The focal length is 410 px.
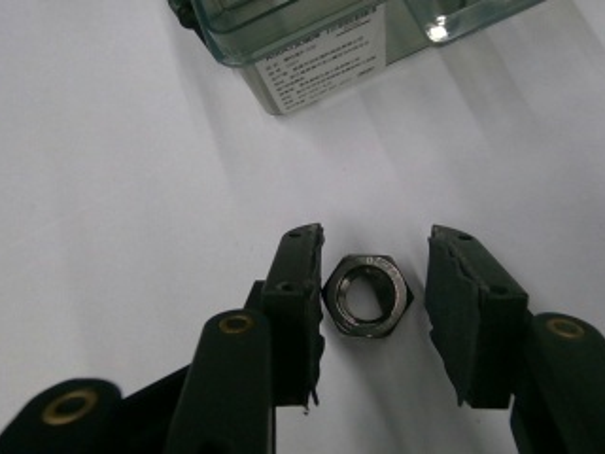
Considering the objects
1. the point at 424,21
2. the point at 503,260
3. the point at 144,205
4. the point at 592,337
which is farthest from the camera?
the point at 144,205

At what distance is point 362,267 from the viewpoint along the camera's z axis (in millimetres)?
106

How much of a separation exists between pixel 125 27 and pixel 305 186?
0.095 meters

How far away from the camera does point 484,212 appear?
113mm

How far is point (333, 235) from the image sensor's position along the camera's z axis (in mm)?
121

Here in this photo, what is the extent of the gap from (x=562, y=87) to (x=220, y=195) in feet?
0.357

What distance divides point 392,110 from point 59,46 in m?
0.129

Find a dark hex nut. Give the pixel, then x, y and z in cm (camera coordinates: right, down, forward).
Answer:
[369, 296], at (1.9, 1.9, 11.4)

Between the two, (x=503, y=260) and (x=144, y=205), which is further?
(x=144, y=205)

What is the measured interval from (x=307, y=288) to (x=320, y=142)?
0.068 m

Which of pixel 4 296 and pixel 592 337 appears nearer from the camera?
pixel 592 337

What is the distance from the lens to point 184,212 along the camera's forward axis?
134mm

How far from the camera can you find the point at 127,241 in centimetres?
13.6

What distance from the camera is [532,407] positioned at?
0.197 ft

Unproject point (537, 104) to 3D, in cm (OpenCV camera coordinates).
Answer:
(7.0, -3.6, 11.6)

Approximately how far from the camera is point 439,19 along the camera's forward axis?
0.281 ft

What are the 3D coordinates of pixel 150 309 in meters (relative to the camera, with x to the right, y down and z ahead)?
(-0.046, 0.025, 0.129)

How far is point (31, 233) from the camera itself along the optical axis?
0.476 feet
